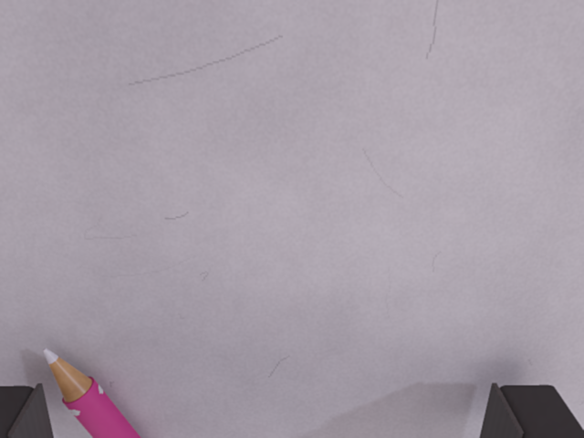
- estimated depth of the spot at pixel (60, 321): 11.8 cm
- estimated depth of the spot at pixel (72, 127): 9.9 cm
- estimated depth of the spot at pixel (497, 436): 11.3 cm
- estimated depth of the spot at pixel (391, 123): 10.0 cm
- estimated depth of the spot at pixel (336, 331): 12.0 cm
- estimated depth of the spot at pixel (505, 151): 10.2 cm
